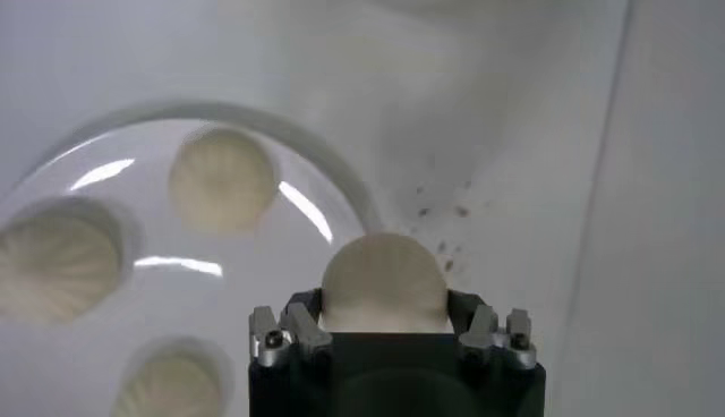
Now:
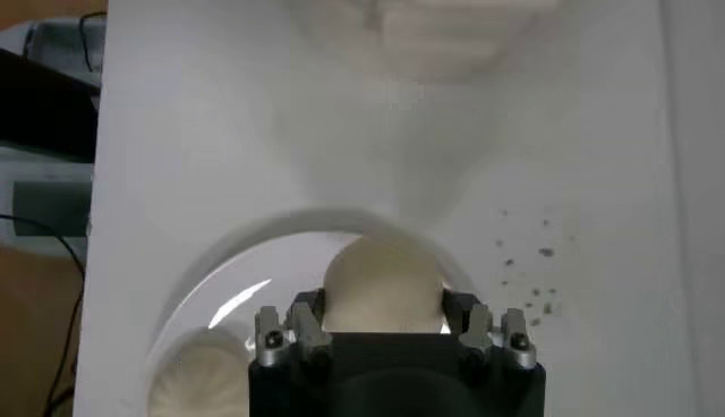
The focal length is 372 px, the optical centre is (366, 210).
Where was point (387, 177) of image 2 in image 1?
[321, 96]
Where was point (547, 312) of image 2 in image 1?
[449, 268]
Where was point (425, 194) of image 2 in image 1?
[356, 124]
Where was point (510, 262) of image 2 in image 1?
[424, 212]
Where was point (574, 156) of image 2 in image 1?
[511, 125]
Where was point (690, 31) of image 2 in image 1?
[643, 31]
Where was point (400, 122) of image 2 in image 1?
[347, 43]
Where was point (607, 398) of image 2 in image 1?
hidden
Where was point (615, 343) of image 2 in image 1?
[504, 311]
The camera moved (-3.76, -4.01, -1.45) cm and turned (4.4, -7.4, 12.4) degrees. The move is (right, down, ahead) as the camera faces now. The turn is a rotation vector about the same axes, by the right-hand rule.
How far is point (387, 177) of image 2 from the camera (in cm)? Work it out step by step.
Match in image 1: (321, 96)
Lens distortion: small
Without the rotation = (321, 96) rotated by (-4.4, 7.4, -12.4) degrees = (350, 134)
Disparity in y = 134 - 177 = -43 px
Pixels from centre = 134 - 210 = -76 px
Depth = (focal length × move down - pixels from centre × move ahead) / disparity = (372 × (-4.01) - (-76) × (-1.45)) / (-43) = (-1491.72 - 110.2) / (-43) = -1601.92 / (-43) = 37.3 cm
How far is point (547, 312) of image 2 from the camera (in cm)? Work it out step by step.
Match in image 1: (449, 268)
Lens distortion: small
Without the rotation = (449, 268) rotated by (-4.4, 7.4, -12.4) degrees = (517, 275)
Disparity in y = 275 - 312 = -37 px
Pixels from centre = 275 - 210 = 65 px
Depth = (focal length × move down - pixels from centre × move ahead) / disparity = (372 × (-4.01) - 65 × (-1.45)) / (-37) = (-1491.72 - (-94.25)) / (-37) = -1397.47 / (-37) = 37.8 cm
